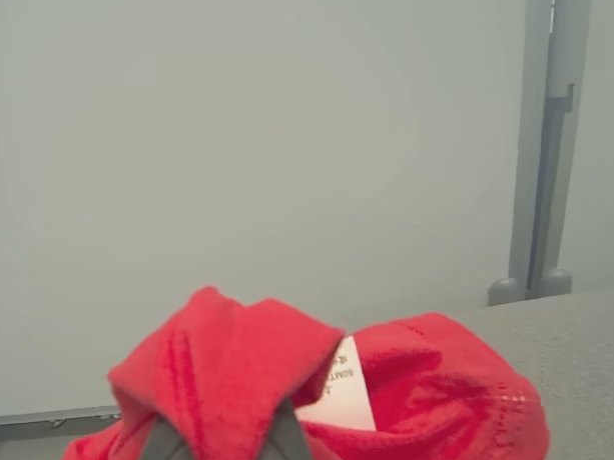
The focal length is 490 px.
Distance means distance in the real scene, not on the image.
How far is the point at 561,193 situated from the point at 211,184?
49.2 cm

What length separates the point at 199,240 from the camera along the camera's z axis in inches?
29.01

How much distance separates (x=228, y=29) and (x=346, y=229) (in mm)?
316

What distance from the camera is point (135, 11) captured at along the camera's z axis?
0.623 metres

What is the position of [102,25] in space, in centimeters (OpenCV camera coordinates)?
(-25.9, -26.1, 62.3)

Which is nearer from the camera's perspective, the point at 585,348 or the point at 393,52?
the point at 585,348

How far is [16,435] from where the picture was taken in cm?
88.9

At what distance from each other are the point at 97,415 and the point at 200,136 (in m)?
0.621

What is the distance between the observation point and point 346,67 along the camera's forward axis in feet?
2.216

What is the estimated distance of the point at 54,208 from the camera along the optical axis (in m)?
0.695

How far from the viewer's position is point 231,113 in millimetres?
678

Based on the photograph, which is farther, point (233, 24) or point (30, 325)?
point (30, 325)

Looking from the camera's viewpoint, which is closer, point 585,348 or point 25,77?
point 585,348

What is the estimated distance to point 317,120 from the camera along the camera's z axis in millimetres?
695

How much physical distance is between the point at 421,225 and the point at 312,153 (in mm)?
195

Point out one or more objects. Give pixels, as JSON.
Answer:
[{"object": "jersey", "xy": [234, 381]}]

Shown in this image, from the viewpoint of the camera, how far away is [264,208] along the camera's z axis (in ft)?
2.391

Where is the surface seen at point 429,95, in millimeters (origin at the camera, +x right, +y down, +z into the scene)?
(154, -172, 698)
